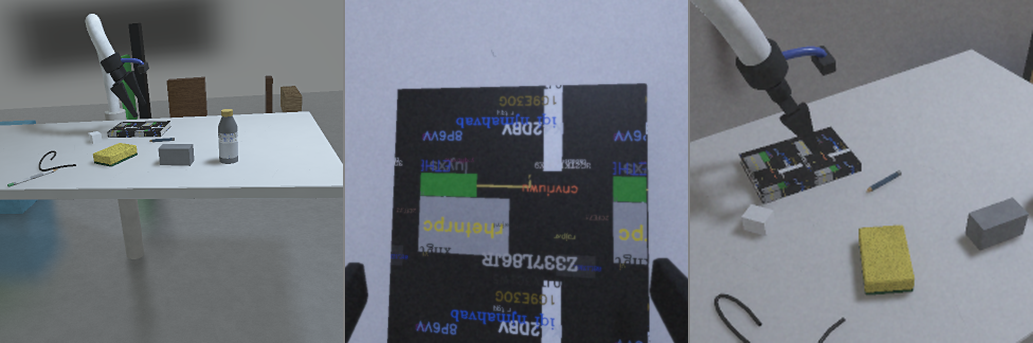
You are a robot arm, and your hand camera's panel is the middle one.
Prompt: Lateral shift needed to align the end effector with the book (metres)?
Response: Right 0.007 metres.

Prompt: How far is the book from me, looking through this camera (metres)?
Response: Approximately 0.188 metres.

